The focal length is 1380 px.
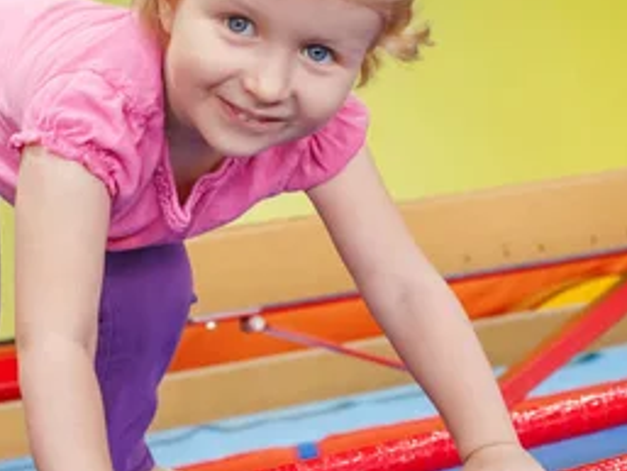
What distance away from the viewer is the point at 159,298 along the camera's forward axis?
4.68 feet

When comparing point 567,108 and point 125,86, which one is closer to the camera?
point 125,86

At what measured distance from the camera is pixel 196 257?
9.17ft

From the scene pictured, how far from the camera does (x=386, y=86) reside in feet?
17.8

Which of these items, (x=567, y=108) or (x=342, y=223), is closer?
(x=342, y=223)

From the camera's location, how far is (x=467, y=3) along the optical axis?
5598 millimetres

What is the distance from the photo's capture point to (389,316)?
134 cm

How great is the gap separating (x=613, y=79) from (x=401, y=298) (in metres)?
4.68

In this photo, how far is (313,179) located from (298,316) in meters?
3.48

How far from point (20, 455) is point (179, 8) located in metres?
2.79

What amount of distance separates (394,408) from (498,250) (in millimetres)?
987

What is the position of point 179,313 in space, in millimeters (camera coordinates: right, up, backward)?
(-141, -82, -1453)

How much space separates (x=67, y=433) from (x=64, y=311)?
10 centimetres

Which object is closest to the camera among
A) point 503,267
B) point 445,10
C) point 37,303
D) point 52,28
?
point 37,303

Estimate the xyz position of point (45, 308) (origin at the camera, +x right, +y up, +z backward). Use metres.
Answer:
(-0.22, -0.06, -1.10)

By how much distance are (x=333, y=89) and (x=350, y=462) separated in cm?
60

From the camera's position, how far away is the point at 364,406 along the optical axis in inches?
156

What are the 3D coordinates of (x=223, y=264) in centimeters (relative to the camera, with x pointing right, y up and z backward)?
(-18, -6, -282)

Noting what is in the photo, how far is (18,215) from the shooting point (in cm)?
113

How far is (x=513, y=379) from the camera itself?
8.84 ft

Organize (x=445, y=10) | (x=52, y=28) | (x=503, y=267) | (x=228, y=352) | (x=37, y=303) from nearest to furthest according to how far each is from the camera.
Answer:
(x=37, y=303) < (x=52, y=28) < (x=503, y=267) < (x=228, y=352) < (x=445, y=10)

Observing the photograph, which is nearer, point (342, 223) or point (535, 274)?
point (342, 223)

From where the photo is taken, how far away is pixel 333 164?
4.43 ft
